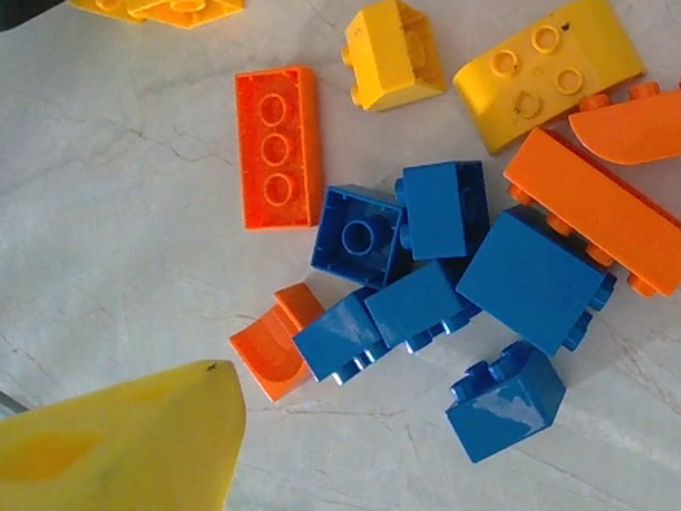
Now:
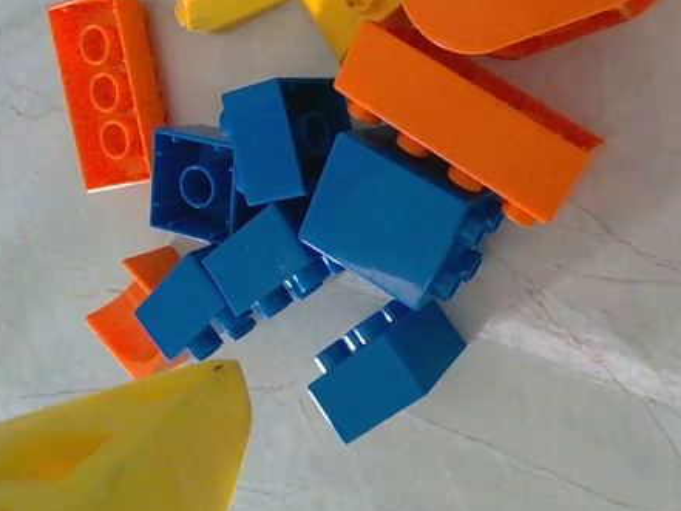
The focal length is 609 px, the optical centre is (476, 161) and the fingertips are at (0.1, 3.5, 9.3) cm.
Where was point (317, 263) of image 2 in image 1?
[464, 312]
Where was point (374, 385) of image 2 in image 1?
[505, 415]
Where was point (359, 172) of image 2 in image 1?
[516, 242]
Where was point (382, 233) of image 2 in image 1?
[530, 293]
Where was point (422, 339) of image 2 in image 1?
[547, 381]
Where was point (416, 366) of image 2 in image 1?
[541, 403]
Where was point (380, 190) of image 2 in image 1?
[533, 258]
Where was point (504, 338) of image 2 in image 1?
[599, 387]
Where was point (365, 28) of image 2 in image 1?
[535, 133]
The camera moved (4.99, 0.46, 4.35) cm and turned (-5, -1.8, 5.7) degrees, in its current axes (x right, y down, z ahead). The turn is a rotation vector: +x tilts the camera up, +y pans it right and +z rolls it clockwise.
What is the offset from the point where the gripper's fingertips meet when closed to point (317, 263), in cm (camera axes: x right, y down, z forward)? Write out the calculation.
In image 1: (464, 312)
Lens distortion: small
Corrected for the turn = (464, 312) rotated by (5, 1.8, -5.7) degrees = (495, 256)
Shift in x = 495 − 317 = 178 px
Pixels from centre = 495 − 476 = 19 px
Depth = (focal length × move right − pixels from centre × move ahead) ÷ shift = (609 × 4.99 − 19 × 4.35) ÷ 178 = (3038.91 − 82.65) ÷ 178 = 2956.26 ÷ 178 = 16.6 cm
Right of the camera = (x − centre x) × depth ÷ focal length = (317 − 476) × 16.6 ÷ 609 = -4.3 cm
Down from the camera = (y − centre y) × depth ÷ focal length = (263 − 161) × 16.6 ÷ 609 = 2.8 cm
Offset = (right, down, depth) − fingertips = (-4.3, 2.8, 16.6) − (0.1, 3.5, 9.3) = (-4.4, -0.7, 7.3) cm
Between the fingers? no
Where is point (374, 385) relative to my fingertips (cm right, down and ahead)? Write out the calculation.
In image 1: (505, 415)
Lens distortion: small
Corrected for the turn = (505, 415) rotated by (5, 1.8, -5.7) degrees = (545, 350)
Shift in x = 545 − 374 = 171 px
Pixels from centre = 545 − 476 = 69 px
Depth = (focal length × move right − pixels from centre × move ahead) ÷ shift = (609 × 4.99 − 69 × 4.35) ÷ 171 = (3038.91 − 300.15) ÷ 171 = 2738.76 ÷ 171 = 16.0 cm
Right of the camera = (x − centre x) × depth ÷ focal length = (374 − 476) × 16.0 ÷ 609 = -2.7 cm
Down from the camera = (y − centre y) × depth ÷ focal length = (385 − 161) × 16.0 ÷ 609 = 5.9 cm
Offset = (right, down, depth) − fingertips = (-2.7, 5.9, 16.0) − (0.1, 3.5, 9.3) = (-2.8, 2.4, 6.7) cm
Between the fingers? no
